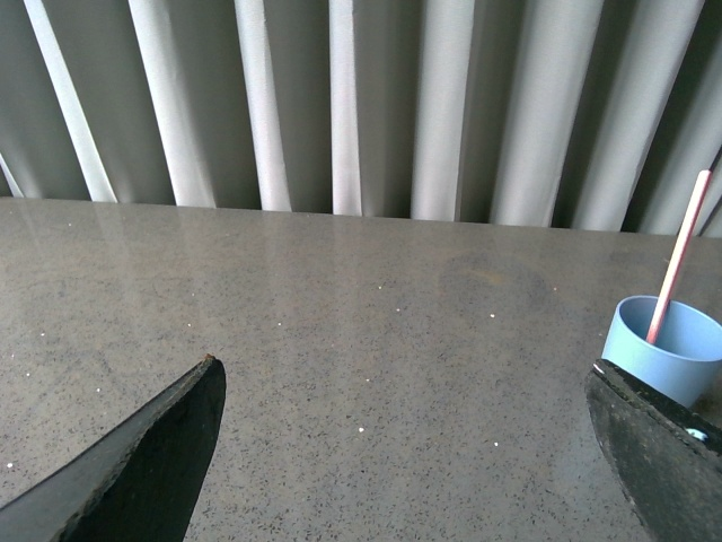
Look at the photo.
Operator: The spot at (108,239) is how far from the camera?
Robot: Approx. 67.8 cm.
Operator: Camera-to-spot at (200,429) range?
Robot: Approx. 8.7 cm.
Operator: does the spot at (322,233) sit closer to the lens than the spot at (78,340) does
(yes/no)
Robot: No.
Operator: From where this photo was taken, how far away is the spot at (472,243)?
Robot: Approx. 68.5 cm.
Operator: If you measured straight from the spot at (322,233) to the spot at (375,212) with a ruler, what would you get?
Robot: Approx. 10.2 cm.
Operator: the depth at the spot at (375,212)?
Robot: Approx. 74.9 cm.
